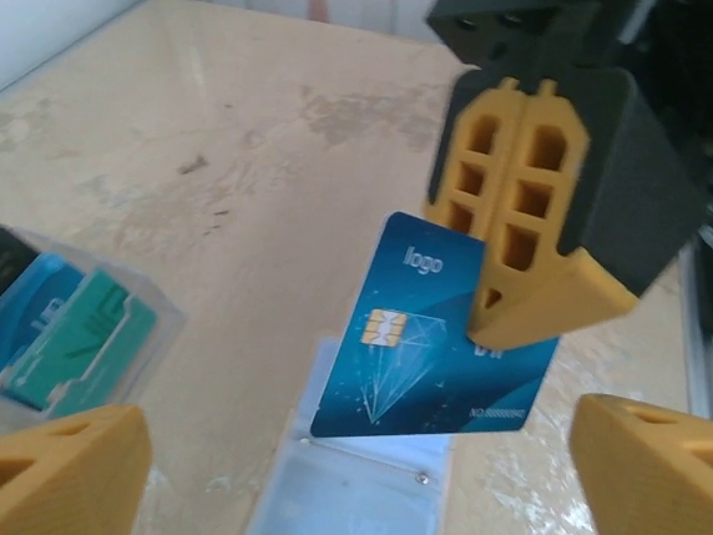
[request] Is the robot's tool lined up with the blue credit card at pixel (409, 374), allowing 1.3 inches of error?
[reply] yes
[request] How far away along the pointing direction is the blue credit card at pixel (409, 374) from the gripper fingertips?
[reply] 0.9 inches
